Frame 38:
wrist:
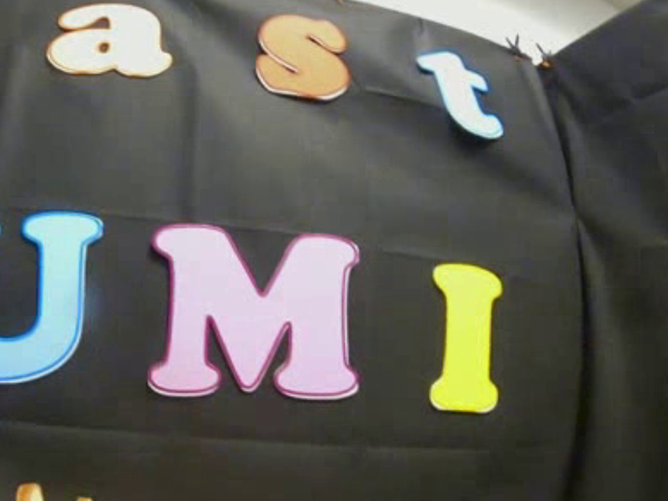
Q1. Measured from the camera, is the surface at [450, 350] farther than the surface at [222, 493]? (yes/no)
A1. Yes.

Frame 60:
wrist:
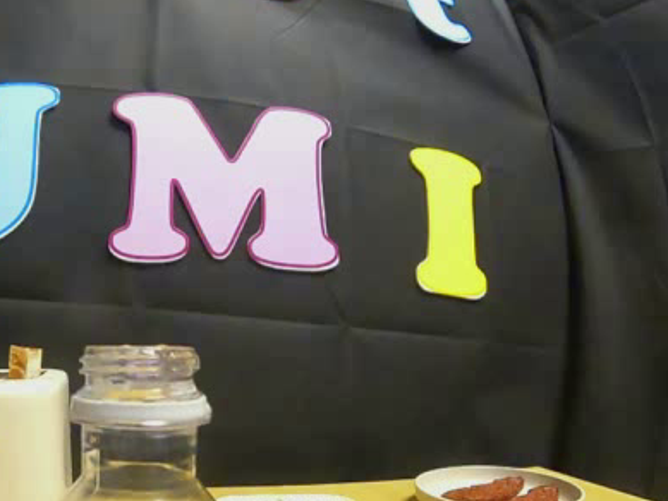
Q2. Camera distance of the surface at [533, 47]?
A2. The camera is 54.5 inches from the surface at [533, 47].

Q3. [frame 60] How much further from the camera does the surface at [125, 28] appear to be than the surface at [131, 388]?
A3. 28.6 inches behind.

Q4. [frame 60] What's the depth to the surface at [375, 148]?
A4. The camera is 39.3 inches from the surface at [375, 148].

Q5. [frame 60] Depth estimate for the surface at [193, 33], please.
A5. It's roughly 35.1 inches from the lens.

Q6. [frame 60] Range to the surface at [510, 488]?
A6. Approximately 24.2 inches.

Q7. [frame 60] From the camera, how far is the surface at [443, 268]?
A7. The camera is 39.8 inches from the surface at [443, 268].

